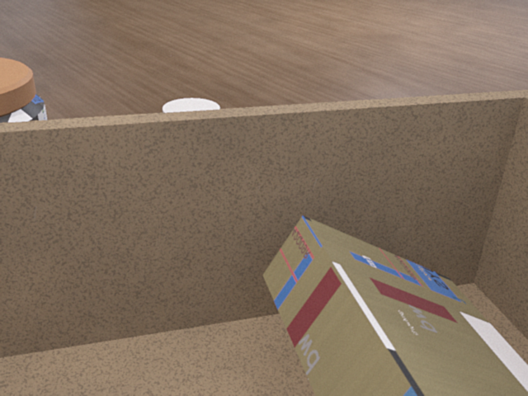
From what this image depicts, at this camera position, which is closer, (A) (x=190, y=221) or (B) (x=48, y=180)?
(B) (x=48, y=180)

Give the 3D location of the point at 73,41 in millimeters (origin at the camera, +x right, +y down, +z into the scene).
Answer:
(-278, -227, 813)

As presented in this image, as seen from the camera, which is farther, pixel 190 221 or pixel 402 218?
pixel 402 218

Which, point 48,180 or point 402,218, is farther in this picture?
point 402,218

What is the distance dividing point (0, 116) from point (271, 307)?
175 mm

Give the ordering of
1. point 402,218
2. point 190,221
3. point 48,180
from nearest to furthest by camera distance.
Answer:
point 48,180, point 190,221, point 402,218

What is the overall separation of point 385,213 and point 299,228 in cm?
6.8

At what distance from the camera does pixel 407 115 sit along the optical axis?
10.53 inches

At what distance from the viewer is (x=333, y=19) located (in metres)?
1.01

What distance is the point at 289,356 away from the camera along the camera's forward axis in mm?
280

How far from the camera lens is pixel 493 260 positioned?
31.7cm

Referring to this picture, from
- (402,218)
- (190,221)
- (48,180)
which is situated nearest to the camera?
(48,180)

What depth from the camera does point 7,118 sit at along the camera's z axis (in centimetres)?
29.5

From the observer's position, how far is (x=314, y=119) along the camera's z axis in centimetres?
25.5

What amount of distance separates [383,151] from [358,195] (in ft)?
0.08

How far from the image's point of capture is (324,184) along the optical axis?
27.4cm

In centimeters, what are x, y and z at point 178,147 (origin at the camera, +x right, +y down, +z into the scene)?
(-3.7, -2.2, 24.4)

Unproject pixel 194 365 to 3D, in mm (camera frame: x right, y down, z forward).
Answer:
(-34, 82, 273)

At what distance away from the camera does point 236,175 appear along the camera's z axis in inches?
10.18

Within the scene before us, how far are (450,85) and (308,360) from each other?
0.56 m

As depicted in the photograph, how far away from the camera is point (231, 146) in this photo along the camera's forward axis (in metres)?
0.25

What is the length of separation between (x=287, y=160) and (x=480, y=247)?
139 mm

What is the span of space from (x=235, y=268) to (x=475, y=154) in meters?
0.14
